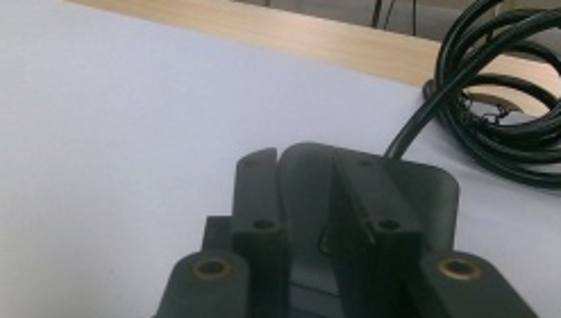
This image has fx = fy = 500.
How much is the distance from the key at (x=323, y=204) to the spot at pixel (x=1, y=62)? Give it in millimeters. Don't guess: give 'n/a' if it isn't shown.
n/a
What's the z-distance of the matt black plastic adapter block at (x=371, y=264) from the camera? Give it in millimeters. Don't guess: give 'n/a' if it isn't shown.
73 mm
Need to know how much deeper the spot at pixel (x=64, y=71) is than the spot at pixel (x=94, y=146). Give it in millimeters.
62 mm
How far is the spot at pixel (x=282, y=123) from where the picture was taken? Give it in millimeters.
281 mm
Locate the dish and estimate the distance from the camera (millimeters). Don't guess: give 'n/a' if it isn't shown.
n/a
